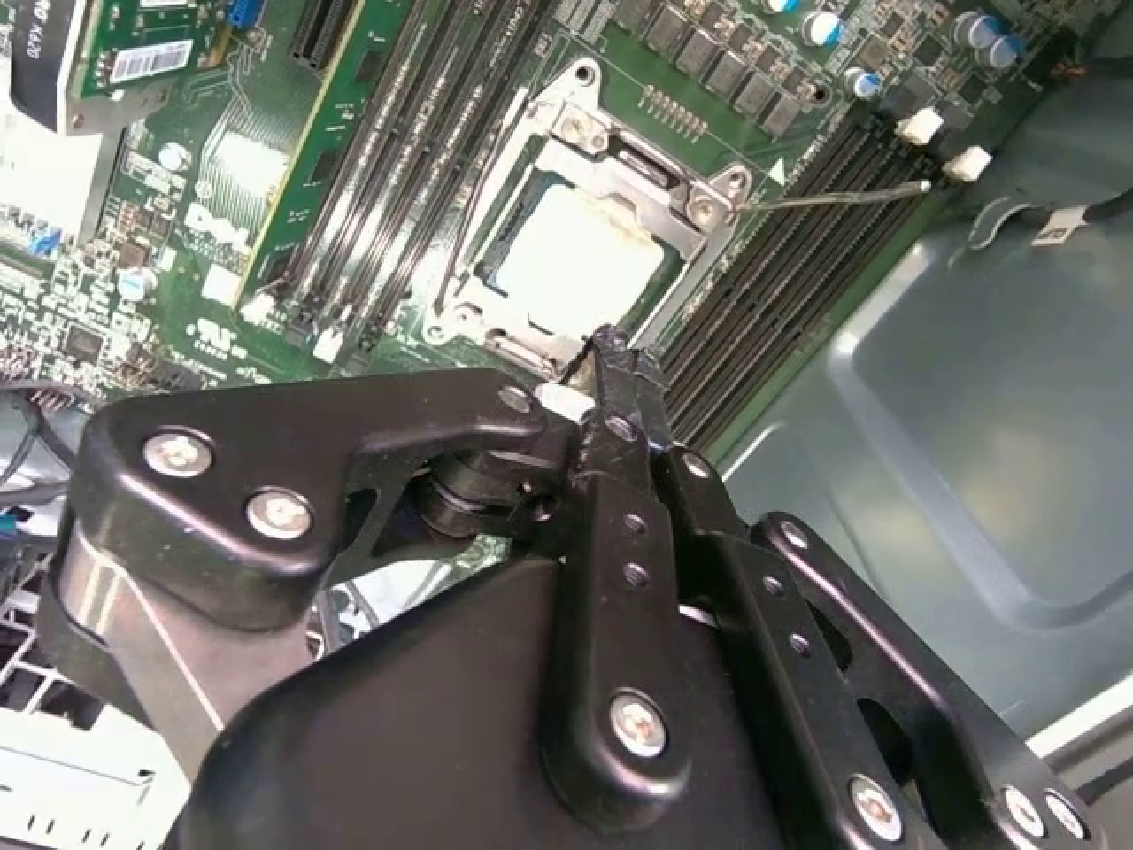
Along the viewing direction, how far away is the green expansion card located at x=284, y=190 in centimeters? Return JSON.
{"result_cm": 18.1}
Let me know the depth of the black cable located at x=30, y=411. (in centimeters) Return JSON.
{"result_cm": 24.7}
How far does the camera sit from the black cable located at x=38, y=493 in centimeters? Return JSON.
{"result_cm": 24.8}
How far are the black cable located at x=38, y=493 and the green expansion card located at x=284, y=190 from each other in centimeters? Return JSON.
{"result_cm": 15.8}
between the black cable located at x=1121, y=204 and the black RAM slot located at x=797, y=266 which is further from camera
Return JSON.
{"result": "black RAM slot"}
